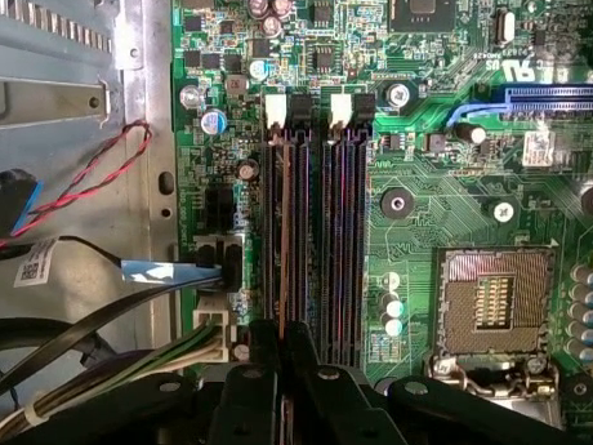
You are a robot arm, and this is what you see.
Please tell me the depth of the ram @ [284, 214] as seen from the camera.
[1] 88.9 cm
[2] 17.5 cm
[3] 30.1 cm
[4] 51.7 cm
2
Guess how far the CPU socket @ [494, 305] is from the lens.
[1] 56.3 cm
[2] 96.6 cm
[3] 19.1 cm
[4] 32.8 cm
3
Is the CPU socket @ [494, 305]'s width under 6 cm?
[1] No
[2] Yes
2
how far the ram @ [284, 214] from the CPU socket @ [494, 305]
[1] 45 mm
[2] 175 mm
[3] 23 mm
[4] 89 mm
4
